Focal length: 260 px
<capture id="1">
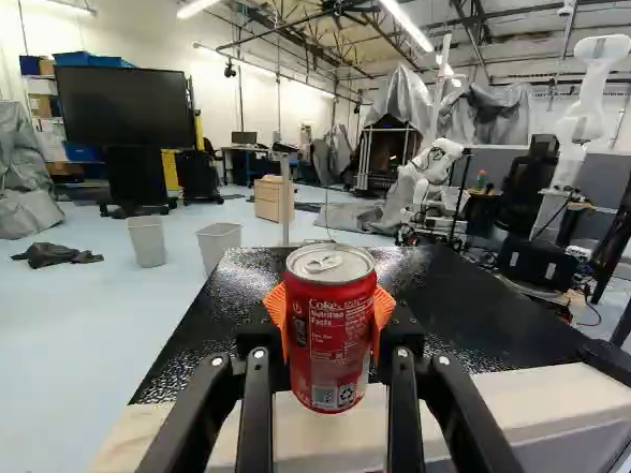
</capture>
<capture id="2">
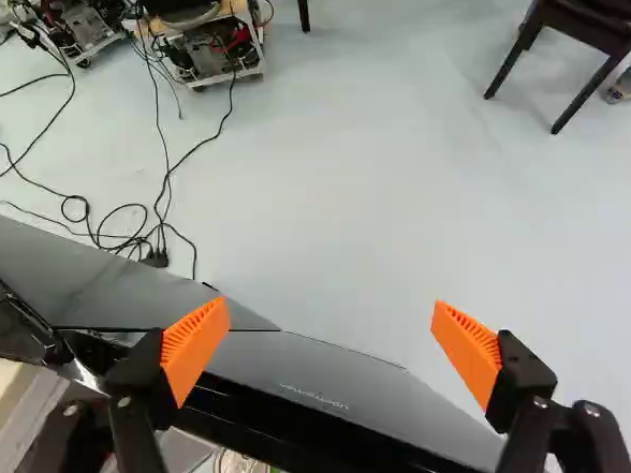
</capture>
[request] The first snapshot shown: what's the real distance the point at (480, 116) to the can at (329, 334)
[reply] distance from the point at (480, 116) to the can at (329, 334) is roughly 4.3 meters
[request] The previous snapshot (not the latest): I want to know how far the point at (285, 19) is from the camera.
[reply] Along the camera's viewing axis, the point at (285, 19) is 5.8 meters out.
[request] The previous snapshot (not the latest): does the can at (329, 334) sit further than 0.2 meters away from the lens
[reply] no
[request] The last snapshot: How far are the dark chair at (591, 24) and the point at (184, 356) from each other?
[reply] The vector from the dark chair at (591, 24) to the point at (184, 356) has a length of 1.5 meters.
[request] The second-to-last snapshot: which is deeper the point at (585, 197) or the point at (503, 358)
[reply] When the point at (585, 197) and the point at (503, 358) are compared by camera distance, the farther is the point at (585, 197).
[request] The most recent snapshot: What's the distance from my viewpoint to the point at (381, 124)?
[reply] Seen from the camera, the point at (381, 124) lies at a depth of 1.3 meters.
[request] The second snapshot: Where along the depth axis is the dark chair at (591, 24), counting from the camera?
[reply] The estimated depth of the dark chair at (591, 24) from the camera is 0.8 meters.
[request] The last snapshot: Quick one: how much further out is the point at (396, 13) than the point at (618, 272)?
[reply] The depth of the point at (396, 13) exceeds that of the point at (618, 272) by 0.7 meters.
